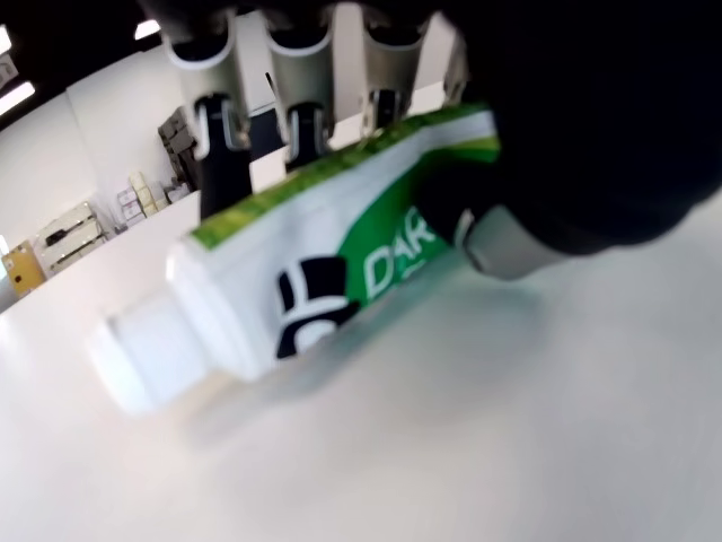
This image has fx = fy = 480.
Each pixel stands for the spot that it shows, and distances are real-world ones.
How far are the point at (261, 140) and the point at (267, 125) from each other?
0.14 meters.
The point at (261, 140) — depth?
3.72 meters.
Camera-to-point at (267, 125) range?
3.73 meters.
